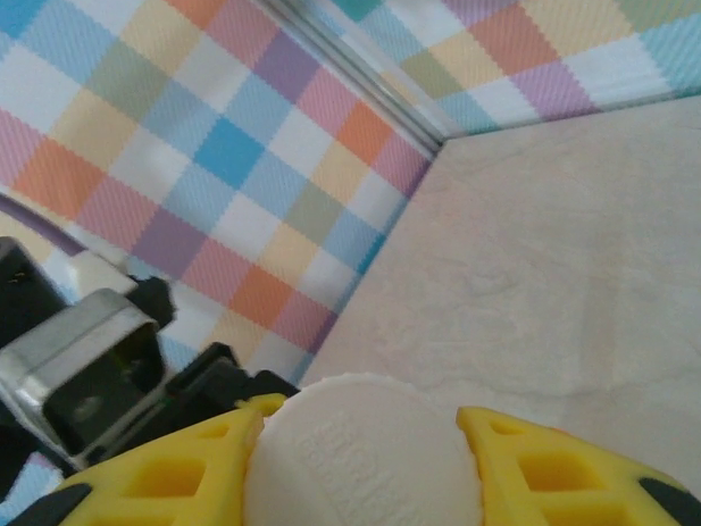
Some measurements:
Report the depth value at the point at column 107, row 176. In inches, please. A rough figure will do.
It's 26 inches away.
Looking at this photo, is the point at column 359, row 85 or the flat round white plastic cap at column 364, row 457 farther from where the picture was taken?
The point at column 359, row 85 is more distant.
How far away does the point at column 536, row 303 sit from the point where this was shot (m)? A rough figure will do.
Close to 0.46 metres.
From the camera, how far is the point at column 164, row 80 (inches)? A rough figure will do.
The point at column 164, row 80 sits about 27 inches away.
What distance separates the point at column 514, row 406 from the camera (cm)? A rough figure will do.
That's 41 centimetres.
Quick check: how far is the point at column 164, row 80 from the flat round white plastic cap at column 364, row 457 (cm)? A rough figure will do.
Roughly 74 centimetres in a straight line.
